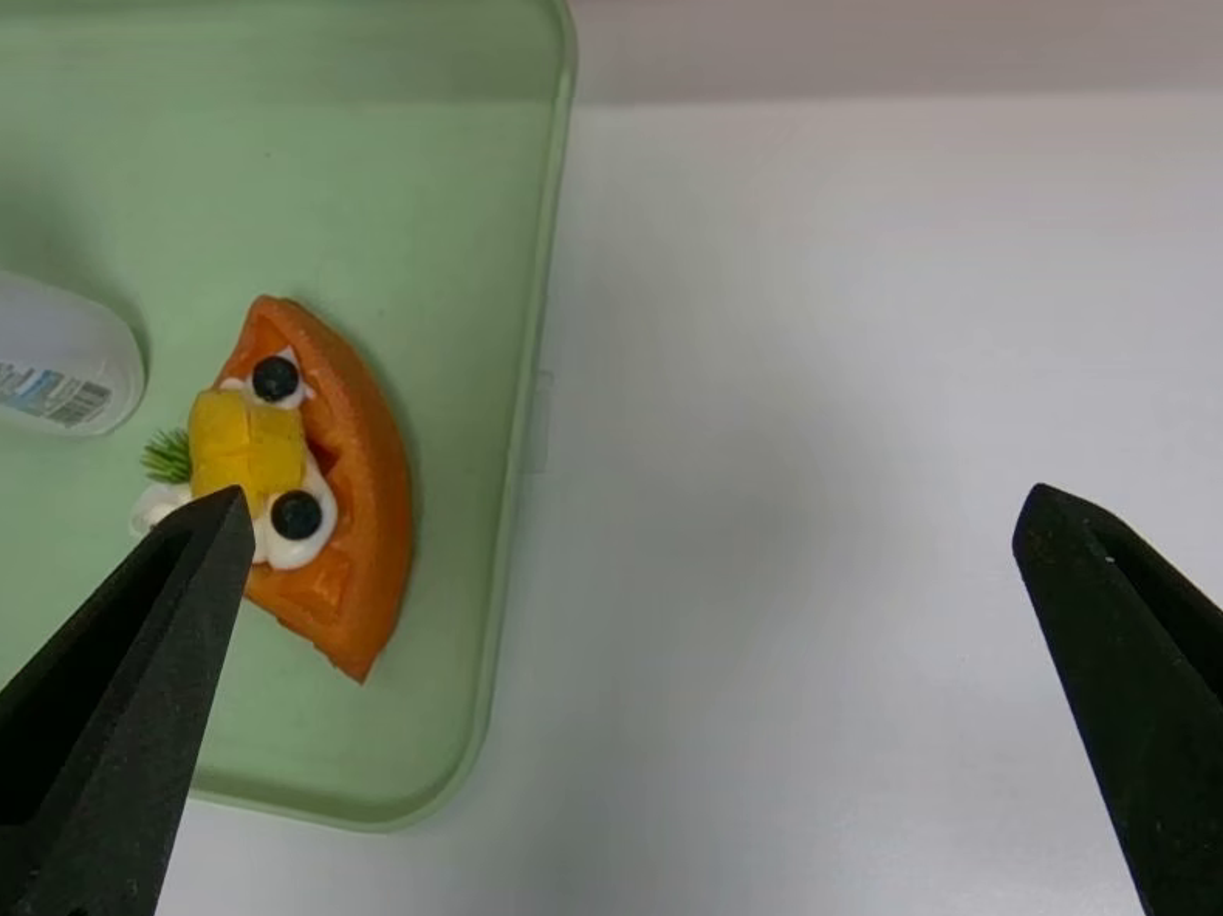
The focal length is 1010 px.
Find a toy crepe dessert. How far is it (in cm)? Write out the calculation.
Pixel: (291, 429)
Edge pixels: (195, 402), (411, 549)
Apparent size = √((411 − 195)² + (549 − 402)²) = 261 px
Real size ≈ 7.0 cm
Distance from the camera = focal length × real size / apparent size = 1010 × 7.0 / 261 = 27.1 cm
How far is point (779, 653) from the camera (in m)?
0.276
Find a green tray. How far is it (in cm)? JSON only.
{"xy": [181, 155], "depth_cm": 34.7}
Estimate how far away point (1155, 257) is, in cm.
26.4
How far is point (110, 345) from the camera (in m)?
0.318
